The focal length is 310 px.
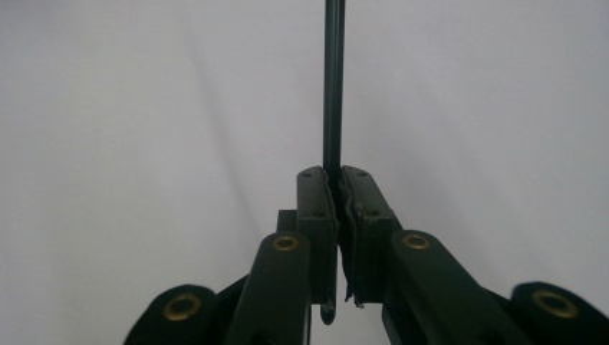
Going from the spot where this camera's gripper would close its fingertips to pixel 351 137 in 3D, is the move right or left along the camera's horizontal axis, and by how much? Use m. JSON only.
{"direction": "right", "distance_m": 0.022}

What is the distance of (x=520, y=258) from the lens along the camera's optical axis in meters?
0.184

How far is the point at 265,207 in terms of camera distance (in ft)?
0.630

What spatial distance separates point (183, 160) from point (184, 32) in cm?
10.3

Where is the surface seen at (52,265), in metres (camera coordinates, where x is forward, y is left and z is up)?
(0.180, 0.146, -0.054)

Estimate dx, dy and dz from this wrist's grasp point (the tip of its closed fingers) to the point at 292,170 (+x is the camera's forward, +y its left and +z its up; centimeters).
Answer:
(8.7, 1.6, 0.8)

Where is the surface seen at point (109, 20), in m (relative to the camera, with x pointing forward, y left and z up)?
(0.235, 0.147, 0.115)

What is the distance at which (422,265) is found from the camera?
0.060 m

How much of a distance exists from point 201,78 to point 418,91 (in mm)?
153

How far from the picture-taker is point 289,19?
23.7 centimetres

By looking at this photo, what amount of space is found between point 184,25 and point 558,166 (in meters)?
0.280

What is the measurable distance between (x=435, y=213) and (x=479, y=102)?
88 mm

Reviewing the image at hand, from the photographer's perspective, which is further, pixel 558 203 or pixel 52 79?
pixel 52 79

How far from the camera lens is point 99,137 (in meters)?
0.206

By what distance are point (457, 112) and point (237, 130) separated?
15.0cm

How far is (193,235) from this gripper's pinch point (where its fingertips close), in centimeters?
11.0

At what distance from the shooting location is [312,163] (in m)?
0.202

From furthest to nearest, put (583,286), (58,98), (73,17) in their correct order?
(73,17)
(58,98)
(583,286)

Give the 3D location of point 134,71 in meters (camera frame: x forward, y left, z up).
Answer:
(0.222, 0.121, 0.072)

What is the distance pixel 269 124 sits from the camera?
210 mm

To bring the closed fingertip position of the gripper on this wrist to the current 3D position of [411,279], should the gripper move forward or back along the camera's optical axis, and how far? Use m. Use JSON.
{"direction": "back", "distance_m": 0.055}

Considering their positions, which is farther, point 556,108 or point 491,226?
point 556,108

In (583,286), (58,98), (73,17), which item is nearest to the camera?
(583,286)

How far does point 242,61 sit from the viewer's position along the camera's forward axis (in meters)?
0.225

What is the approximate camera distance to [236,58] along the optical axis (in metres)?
0.226

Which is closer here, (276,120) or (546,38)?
(276,120)

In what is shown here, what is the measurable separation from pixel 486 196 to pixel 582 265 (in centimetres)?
6.5
